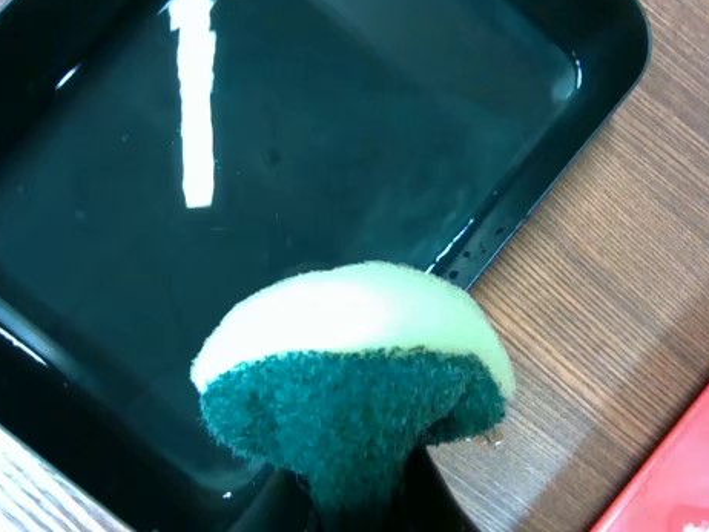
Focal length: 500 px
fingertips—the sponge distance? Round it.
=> roughly 4 centimetres
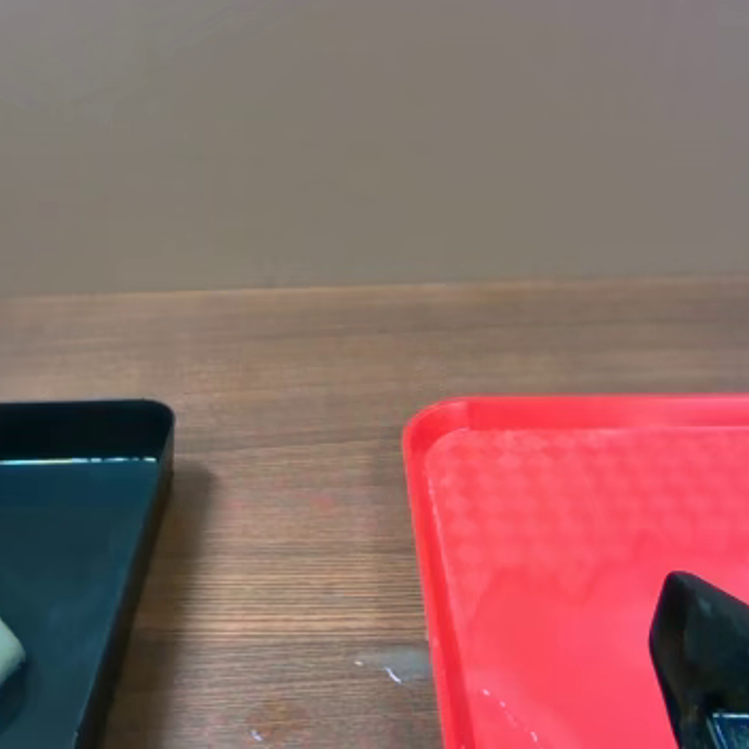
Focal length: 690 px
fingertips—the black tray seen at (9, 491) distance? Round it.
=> roughly 33 centimetres
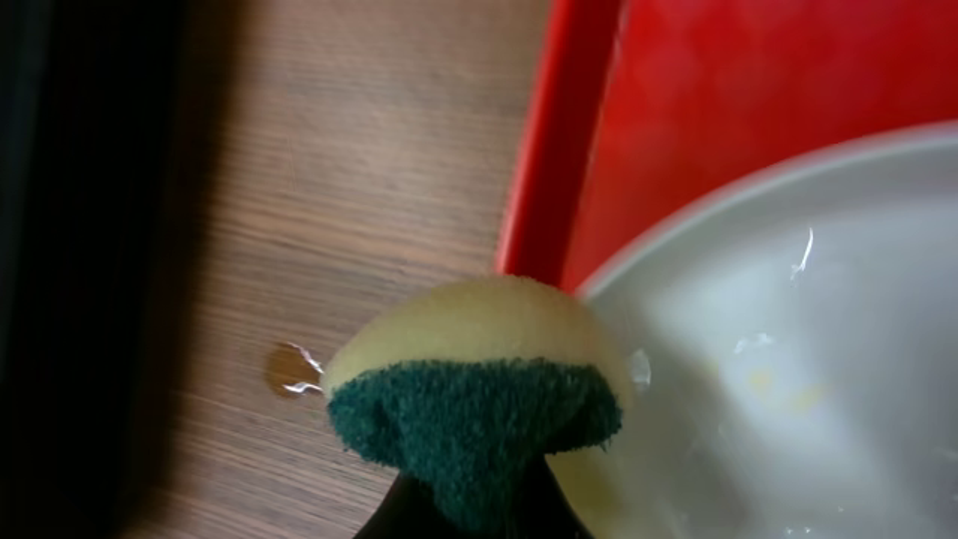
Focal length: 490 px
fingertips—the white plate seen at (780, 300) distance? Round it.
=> roughly 7 centimetres
